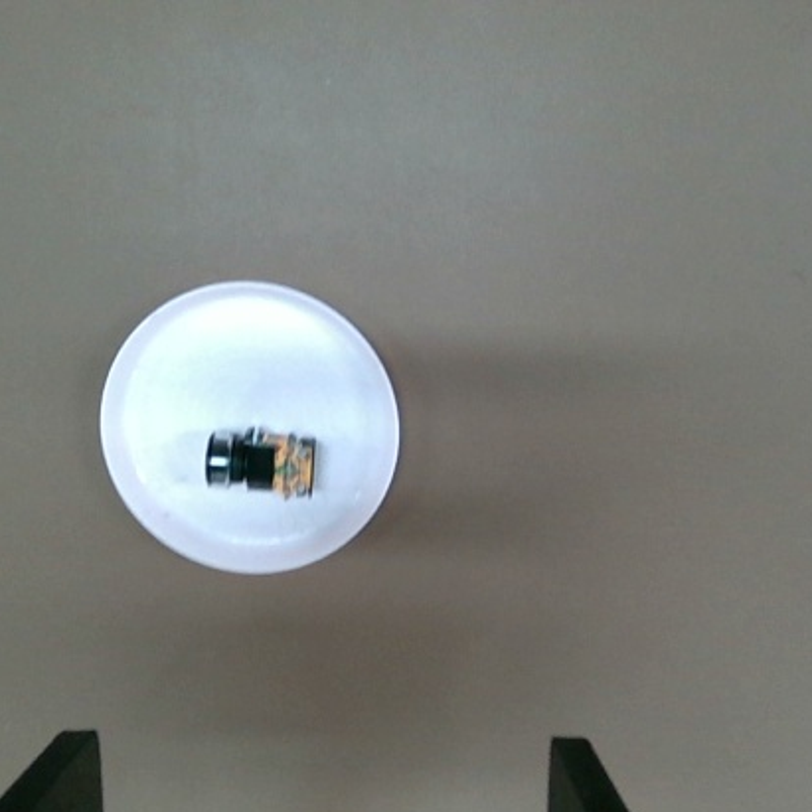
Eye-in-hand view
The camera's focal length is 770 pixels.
you're the gripper. is the white plate @ column 234, row 356 less than 200 mm from your fingertips? Return a boolean.
Answer: false
